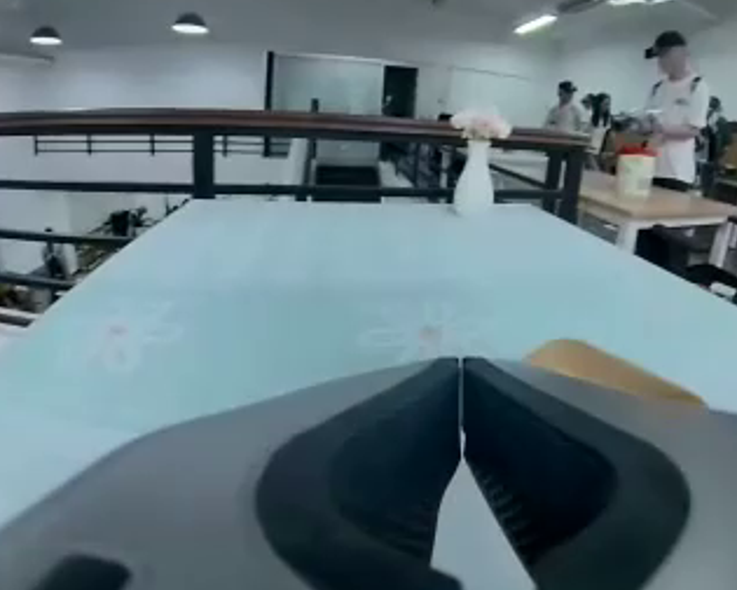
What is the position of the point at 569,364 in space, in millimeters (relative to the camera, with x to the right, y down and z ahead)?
(195, 79, 327)

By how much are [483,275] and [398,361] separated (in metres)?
0.26

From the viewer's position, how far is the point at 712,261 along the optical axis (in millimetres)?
1219

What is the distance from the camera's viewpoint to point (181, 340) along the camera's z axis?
0.41 metres

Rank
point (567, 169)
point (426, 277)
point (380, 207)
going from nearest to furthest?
point (426, 277) < point (380, 207) < point (567, 169)

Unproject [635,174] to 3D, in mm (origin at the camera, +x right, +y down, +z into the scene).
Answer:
(1202, -490, 1238)

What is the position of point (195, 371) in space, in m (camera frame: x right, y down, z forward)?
(-0.175, 0.082, 0.370)

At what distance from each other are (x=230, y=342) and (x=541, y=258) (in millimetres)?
540

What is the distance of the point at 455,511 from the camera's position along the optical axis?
0.781 feet

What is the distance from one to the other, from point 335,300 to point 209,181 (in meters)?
0.77

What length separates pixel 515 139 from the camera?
3.296ft

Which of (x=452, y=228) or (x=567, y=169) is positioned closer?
(x=452, y=228)

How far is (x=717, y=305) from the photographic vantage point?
41.2 centimetres

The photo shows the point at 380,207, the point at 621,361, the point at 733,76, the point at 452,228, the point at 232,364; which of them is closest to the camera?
the point at 621,361

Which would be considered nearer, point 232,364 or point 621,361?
point 621,361

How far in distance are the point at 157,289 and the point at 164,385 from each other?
211 millimetres

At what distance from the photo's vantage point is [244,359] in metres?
0.39

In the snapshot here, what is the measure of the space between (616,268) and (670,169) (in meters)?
1.63

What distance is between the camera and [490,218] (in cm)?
85.5

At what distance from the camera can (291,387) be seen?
0.36 meters

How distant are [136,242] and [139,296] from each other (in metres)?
0.23

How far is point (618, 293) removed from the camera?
0.48 metres

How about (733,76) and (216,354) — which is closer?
(216,354)
